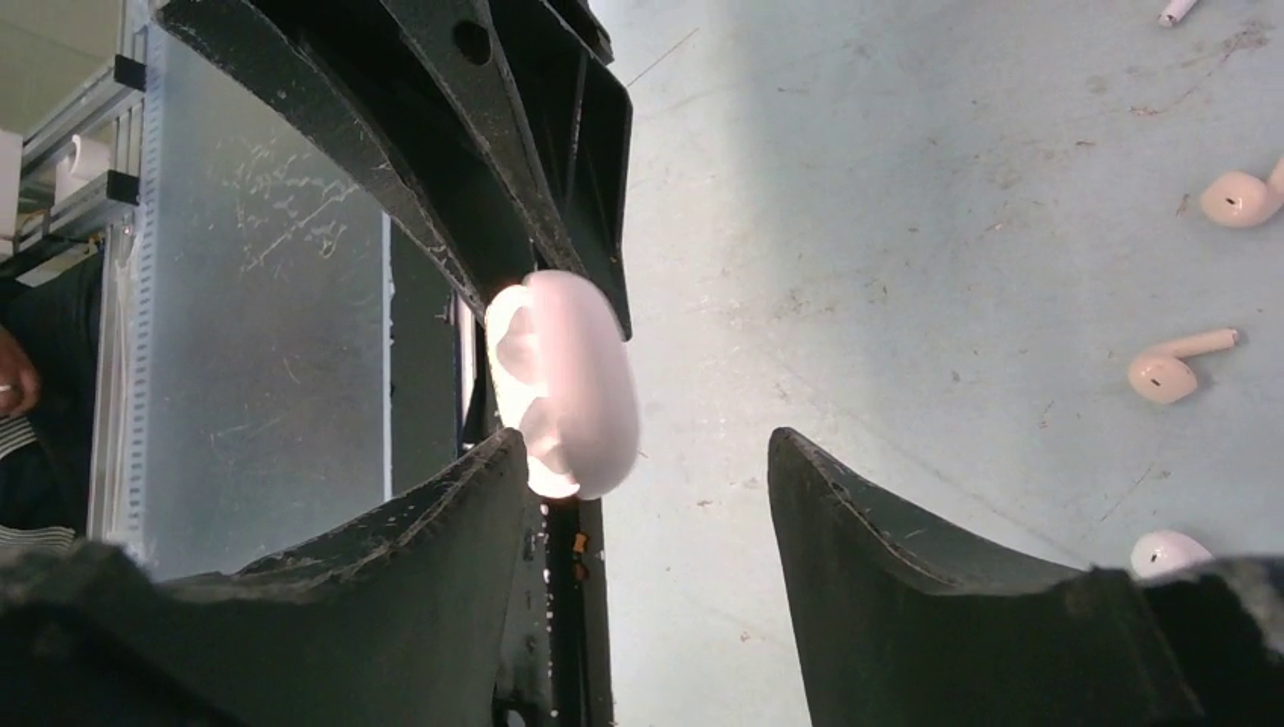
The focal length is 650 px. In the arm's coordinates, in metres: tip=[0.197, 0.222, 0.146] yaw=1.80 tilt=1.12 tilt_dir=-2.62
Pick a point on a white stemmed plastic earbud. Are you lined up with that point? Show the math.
White stemmed plastic earbud: pixel (1165, 552)
Going straight down, the gripper lands at: (823, 452)
Error right in the image ~ 0.109 m
Error up in the image ~ -0.035 m
Image right, in the arm's axes = (cos(yaw), sin(yaw)) = (cos(1.80), sin(1.80)) = (-0.227, 0.974)
Image up, in the arm's axes = (-sin(yaw), cos(yaw)) = (-0.974, -0.227)
Move = error right * image right + error up * image up = 0.109 * (-0.227, 0.974) + (-0.035) * (-0.974, -0.227) = (0.009, 0.114) m
Goal = tip + move = (0.197, 0.222) + (0.009, 0.114) = (0.206, 0.336) m
Distance to move = sqrt(0.009**2 + 0.114**2) = 0.114 m
Lined up (within 0.02 m)? 0.114 >= 0.02, so no
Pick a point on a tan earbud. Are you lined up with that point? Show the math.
Tan earbud: pixel (1162, 377)
Going straight down, the gripper lands at: (823, 452)
Error right in the image ~ 0.112 m
Error up in the image ~ 0.020 m
Image right, in the arm's axes = (cos(yaw), sin(yaw)) = (cos(1.80), sin(1.80)) = (-0.227, 0.974)
Image up, in the arm's axes = (-sin(yaw), cos(yaw)) = (-0.974, -0.227)
Move = error right * image right + error up * image up = 0.112 * (-0.227, 0.974) + 0.020 * (-0.974, -0.227) = (-0.045, 0.105) m
Goal = tip + move = (0.197, 0.222) + (-0.045, 0.105) = (0.152, 0.327) m
Distance to move = sqrt((-0.045)**2 + 0.105**2) = 0.114 m
Lined up (within 0.02 m)? 0.114 >= 0.02, so no
